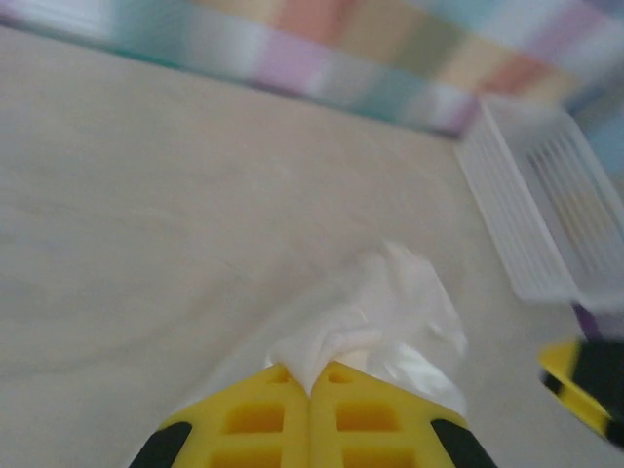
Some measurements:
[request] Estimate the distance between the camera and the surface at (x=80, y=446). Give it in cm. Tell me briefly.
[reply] 28.6 cm, roughly.
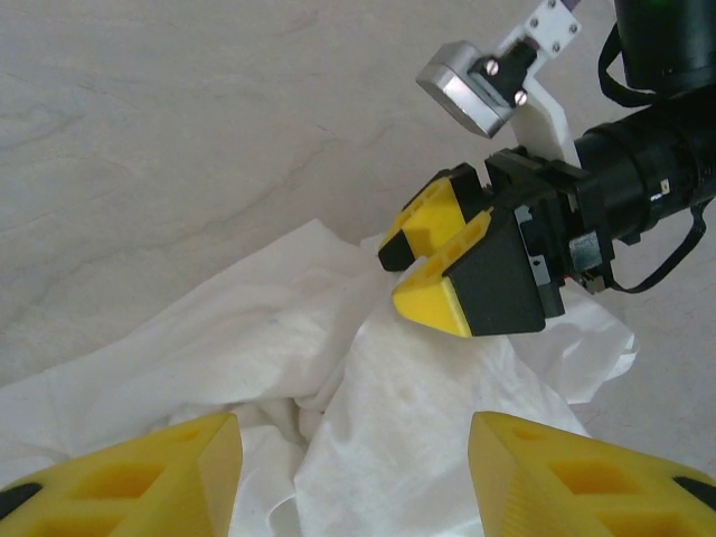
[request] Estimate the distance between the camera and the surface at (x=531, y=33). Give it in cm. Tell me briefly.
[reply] 17.6 cm, roughly.
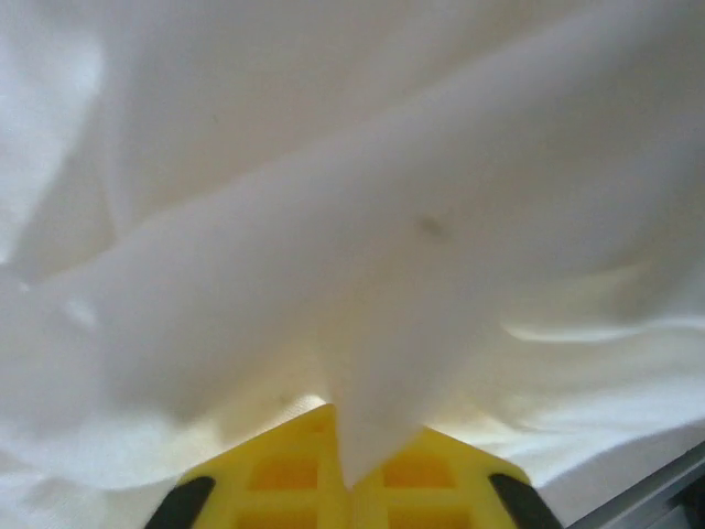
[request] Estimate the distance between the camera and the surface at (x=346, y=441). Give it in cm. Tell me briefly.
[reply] 7.4 cm, roughly.
